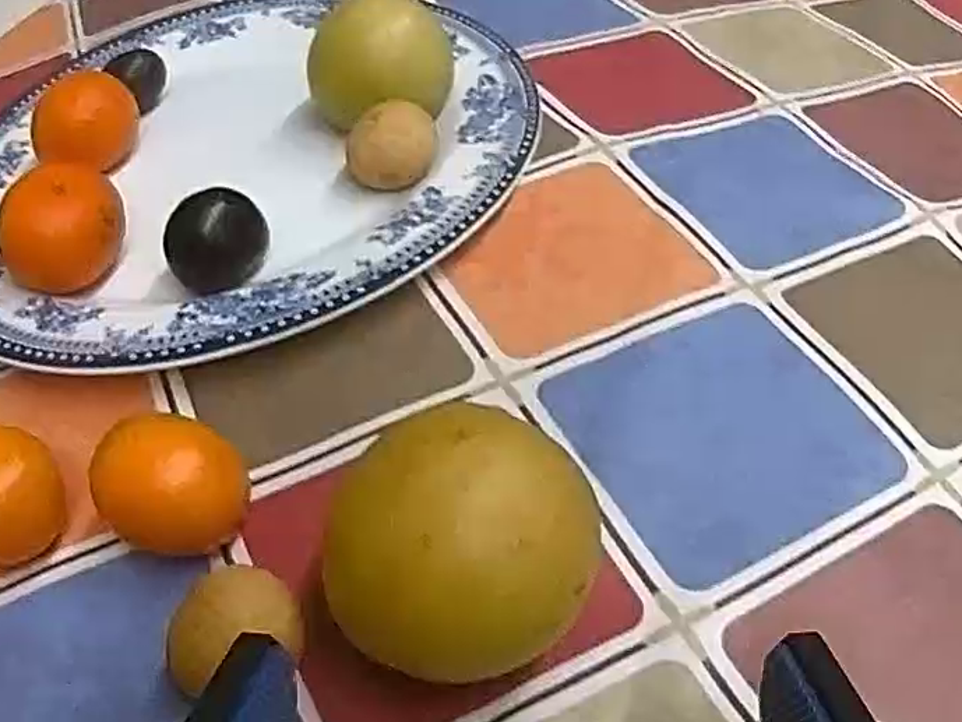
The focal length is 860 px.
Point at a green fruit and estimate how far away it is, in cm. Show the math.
Location: (464, 527)
Edges: (398, 671), (523, 421)
Apparent size = √((523 − 398)² + (671 − 421)²) = 280 px
Actual size ≈ 4.9 cm
Distance from the camera = focal length × actual size ÷ apparent size = 860 × 4.9 ÷ 280 = 15.1 cm
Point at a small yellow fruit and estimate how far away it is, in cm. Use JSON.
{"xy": [232, 602], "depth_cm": 15.0}
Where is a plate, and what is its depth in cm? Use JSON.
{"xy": [239, 123], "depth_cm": 28.9}
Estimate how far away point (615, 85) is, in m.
0.303
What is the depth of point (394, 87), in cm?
25.7
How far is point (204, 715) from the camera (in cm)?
9.5
